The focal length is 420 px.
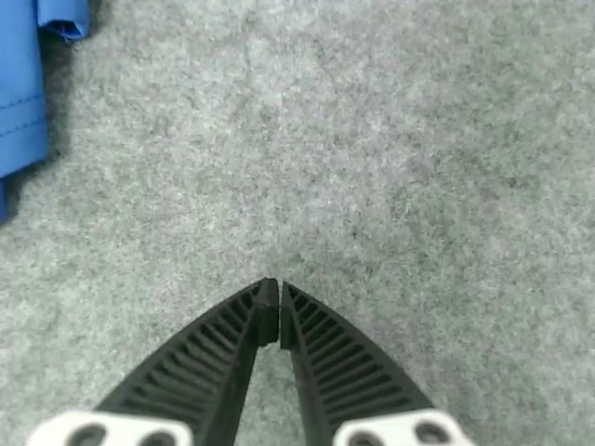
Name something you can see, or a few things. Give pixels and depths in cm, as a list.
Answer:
- blue shirt [23,93]: 13.0 cm

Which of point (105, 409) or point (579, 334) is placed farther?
point (579, 334)

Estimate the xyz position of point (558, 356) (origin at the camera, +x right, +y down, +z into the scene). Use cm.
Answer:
(8.0, 4.2, 13.4)

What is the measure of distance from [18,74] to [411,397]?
5.66 inches

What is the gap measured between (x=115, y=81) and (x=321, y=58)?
7.2cm

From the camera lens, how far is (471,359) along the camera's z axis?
0.436 feet

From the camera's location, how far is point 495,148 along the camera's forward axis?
144 millimetres

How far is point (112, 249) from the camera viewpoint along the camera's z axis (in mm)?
139

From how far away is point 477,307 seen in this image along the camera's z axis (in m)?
0.137

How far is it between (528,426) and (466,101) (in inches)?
4.21

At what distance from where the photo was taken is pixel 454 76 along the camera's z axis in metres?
0.147

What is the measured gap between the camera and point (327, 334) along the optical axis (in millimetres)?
104

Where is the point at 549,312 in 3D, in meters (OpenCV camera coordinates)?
(0.079, 0.029, 0.137)

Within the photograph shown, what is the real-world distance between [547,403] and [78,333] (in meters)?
0.150

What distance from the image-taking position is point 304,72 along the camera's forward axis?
146 millimetres

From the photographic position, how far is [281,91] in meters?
0.146

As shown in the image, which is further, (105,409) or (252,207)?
(252,207)

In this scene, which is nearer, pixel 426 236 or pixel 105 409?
pixel 105 409
